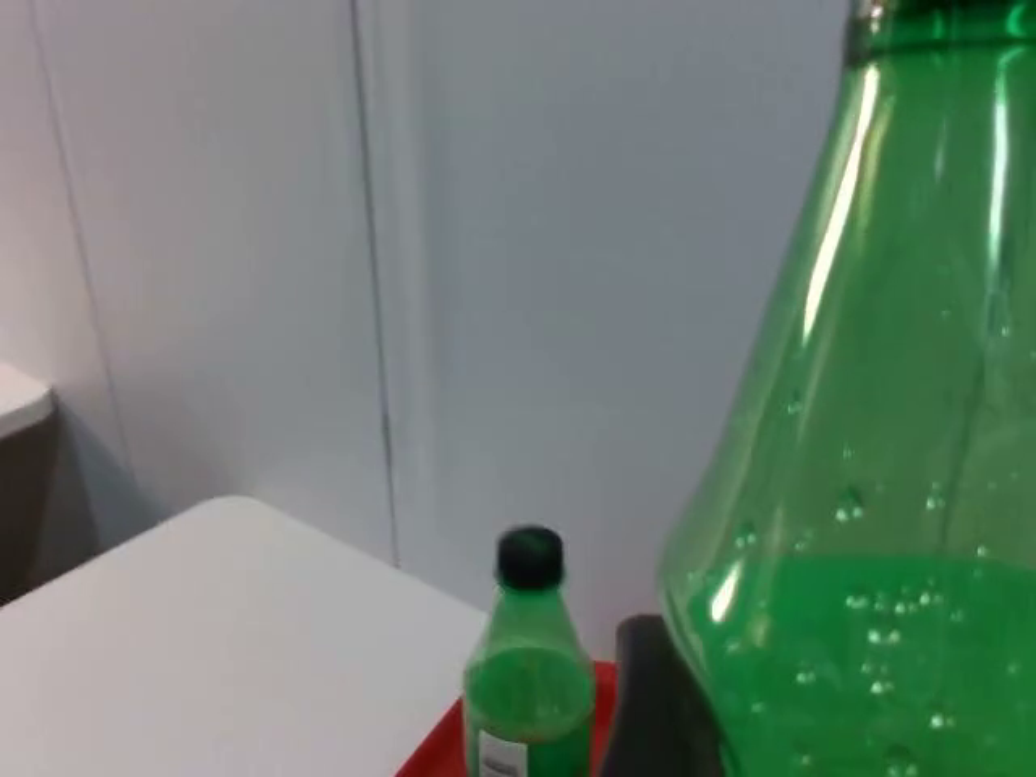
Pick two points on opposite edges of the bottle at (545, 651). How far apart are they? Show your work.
True size ~ 5.2 cm
Edge pixels: (475, 651), (583, 651)
Size in pixels = 583 - 475 = 108 px
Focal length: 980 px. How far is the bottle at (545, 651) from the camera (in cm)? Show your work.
Depth = focal length * true size / size in pixels = 980 * 5.2 / 108 = 47.2 cm
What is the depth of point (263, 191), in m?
0.730
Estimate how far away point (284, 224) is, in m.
0.731
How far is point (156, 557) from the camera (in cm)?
82.9
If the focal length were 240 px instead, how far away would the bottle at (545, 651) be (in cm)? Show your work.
Depth = focal length * true size / size in pixels = 240 * 5.2 / 108 = 11.6 cm
